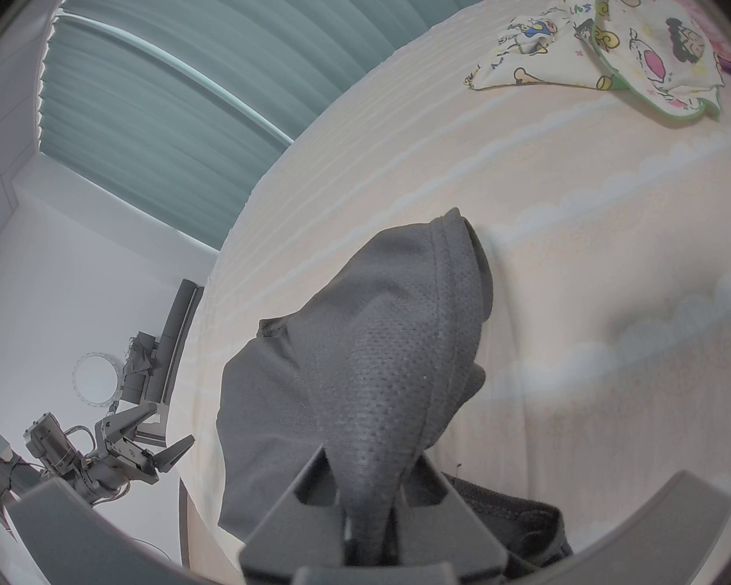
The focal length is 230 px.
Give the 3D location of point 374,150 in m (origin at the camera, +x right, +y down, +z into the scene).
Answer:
(0.012, -0.193, 0.279)

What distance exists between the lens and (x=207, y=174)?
145.6 centimetres

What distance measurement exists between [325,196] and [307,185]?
5.38 inches

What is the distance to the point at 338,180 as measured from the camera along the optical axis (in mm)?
313

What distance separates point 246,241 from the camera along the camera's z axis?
0.61 meters

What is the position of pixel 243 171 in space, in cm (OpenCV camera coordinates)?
(-93.2, -93.3, 148.8)

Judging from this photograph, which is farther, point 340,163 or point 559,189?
point 340,163

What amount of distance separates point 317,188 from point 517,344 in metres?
0.37

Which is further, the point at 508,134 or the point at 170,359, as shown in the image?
the point at 170,359

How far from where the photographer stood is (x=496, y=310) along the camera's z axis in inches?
4.07

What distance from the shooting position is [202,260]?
6.840 feet

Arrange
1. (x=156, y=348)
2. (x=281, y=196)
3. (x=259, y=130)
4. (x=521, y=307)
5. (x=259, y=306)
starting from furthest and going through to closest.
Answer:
(x=156, y=348) → (x=259, y=130) → (x=281, y=196) → (x=259, y=306) → (x=521, y=307)

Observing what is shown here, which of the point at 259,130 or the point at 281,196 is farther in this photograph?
the point at 259,130

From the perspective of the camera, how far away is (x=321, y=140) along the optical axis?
0.55 m

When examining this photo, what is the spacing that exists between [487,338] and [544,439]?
53mm

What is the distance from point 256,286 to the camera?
0.36 m

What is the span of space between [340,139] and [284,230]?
9.23 inches

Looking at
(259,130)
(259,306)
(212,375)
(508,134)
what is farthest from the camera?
(259,130)

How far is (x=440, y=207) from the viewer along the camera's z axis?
0.16 m

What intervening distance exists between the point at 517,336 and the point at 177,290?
8.625 feet

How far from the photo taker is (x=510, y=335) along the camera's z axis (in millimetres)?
94

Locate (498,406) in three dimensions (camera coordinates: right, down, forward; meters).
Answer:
(0.059, 0.050, 0.084)

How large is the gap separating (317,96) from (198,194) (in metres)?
1.31
